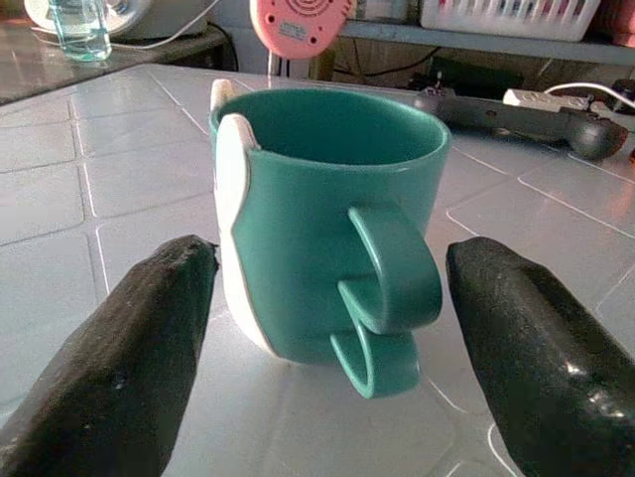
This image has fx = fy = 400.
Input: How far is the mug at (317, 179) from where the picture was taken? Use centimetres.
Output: 9.8
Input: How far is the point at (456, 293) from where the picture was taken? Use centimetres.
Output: 9.6
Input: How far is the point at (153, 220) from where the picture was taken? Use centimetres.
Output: 24.6
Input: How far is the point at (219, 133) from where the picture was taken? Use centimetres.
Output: 11.1
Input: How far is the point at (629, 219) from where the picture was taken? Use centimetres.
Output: 29.1
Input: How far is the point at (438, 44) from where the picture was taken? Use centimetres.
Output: 55.7
